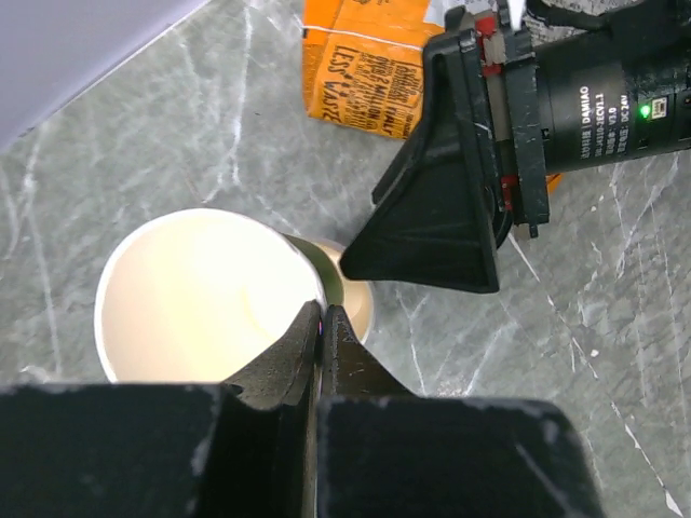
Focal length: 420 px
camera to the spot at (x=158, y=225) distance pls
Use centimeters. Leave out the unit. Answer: 15.5
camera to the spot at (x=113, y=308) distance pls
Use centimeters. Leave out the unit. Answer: 15.9
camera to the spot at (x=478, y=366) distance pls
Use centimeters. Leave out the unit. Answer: 36.8
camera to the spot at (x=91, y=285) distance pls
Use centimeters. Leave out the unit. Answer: 41.4
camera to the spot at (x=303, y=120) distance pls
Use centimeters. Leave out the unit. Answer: 38.1
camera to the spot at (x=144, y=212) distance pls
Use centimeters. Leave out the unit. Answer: 40.5
